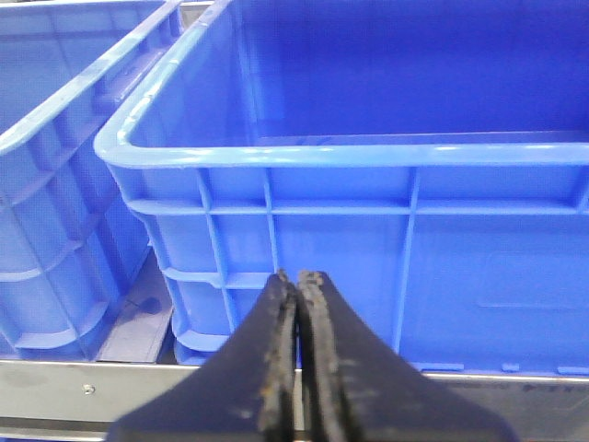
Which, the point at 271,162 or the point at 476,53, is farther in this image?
the point at 476,53

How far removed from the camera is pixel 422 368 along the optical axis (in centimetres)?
27.3

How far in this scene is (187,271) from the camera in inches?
9.63

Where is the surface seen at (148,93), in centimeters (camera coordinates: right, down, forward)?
(-8.0, -5.8, 24.7)

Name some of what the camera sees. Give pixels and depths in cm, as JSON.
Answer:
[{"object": "empty crate", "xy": [369, 154], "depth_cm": 18.8}]

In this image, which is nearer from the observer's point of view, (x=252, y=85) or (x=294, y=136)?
(x=252, y=85)

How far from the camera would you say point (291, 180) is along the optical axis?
200 mm

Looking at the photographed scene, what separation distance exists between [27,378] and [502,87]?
1.623 feet

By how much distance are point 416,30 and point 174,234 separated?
350mm

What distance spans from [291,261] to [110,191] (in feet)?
0.477

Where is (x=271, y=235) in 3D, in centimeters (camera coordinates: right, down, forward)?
(-1.2, 1.7, 21.8)

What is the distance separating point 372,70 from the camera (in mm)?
486

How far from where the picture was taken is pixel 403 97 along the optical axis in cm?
50.0

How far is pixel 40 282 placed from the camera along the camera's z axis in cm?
25.6

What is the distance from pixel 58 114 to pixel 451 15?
37.1 cm

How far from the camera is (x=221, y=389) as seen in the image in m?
0.065

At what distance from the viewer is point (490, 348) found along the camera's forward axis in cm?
26.2

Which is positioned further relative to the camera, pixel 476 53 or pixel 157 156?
pixel 476 53
